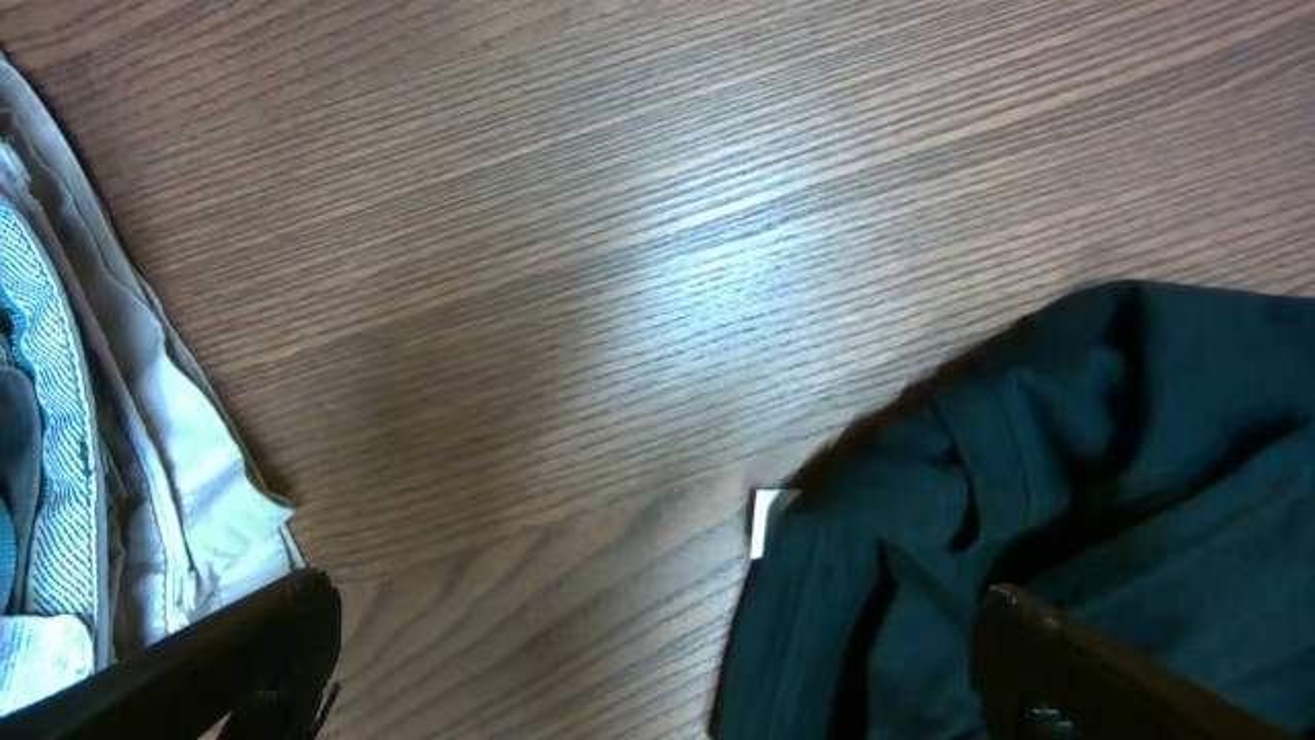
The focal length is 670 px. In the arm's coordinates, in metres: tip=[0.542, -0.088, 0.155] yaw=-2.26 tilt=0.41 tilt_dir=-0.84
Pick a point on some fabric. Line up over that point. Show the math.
Fabric: pixel (1094, 475)
Where the gripper would land: (629, 440)
Error right in the picture: about 0.163 m
Error up in the picture: about -0.007 m
Picture right, in the arm's axes = (cos(yaw), sin(yaw)) = (cos(-2.26), sin(-2.26)) = (-0.636, -0.772)
Picture up, in the arm's axes = (-sin(yaw), cos(yaw)) = (0.772, -0.636)
Move = error right * picture right + error up * picture up = 0.163 * (-0.636, -0.772) + (-0.007) * (0.772, -0.636) = (-0.109, -0.121) m
Goal = tip + move = (0.542, -0.088) + (-0.109, -0.121) = (0.433, -0.209) m
Distance to move = sqrt((-0.109)^2 + (-0.121)^2) = 0.163 m
Lined up to begin with (within 0.02 m)? 0.163 >= 0.02, so no
